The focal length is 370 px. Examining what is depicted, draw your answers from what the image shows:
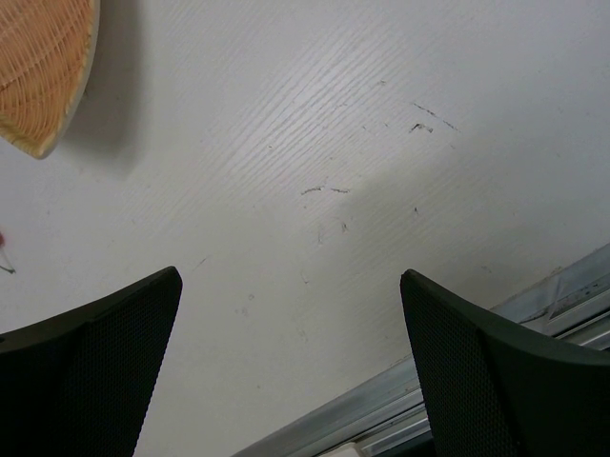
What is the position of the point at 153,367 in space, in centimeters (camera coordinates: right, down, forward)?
(-5.1, 4.5, 12.6)

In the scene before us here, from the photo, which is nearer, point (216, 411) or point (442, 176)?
point (442, 176)

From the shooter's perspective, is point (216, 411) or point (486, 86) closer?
point (486, 86)

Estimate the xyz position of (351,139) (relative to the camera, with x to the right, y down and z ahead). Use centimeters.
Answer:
(3.2, -6.5, 25.7)

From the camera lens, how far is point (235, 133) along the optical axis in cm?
28.4

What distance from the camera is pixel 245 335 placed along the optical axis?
1.029 ft

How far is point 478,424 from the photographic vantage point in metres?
0.083

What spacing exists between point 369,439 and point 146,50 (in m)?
0.357

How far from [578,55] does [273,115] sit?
189 mm

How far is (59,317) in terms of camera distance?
9.1 cm

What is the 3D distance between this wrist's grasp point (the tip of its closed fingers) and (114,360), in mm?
69

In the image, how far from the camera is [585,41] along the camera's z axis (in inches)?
8.12

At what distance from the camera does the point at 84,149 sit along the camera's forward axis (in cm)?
33.5

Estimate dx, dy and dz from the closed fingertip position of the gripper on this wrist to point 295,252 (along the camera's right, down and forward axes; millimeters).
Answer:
(-1, -2, 136)

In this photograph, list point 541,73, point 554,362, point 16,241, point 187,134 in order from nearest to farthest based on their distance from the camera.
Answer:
point 554,362, point 541,73, point 187,134, point 16,241

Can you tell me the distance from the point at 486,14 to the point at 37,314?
1.585 feet

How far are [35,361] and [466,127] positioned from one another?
0.790ft

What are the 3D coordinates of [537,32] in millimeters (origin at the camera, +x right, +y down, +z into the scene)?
(133, -116, 212)

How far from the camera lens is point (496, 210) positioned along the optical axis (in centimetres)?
23.6

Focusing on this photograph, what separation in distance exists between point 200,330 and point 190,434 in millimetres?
112

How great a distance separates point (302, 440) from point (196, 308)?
0.475 feet

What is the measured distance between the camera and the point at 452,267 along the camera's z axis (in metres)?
0.250

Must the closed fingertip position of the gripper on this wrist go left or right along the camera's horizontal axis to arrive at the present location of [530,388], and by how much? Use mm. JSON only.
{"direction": "right", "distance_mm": 46}

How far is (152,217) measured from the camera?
324 millimetres

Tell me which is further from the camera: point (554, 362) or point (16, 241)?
point (16, 241)

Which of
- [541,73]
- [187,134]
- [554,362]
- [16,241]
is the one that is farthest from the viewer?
[16,241]

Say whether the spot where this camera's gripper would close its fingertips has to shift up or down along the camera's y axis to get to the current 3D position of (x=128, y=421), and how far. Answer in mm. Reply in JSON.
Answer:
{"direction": "down", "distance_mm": 38}
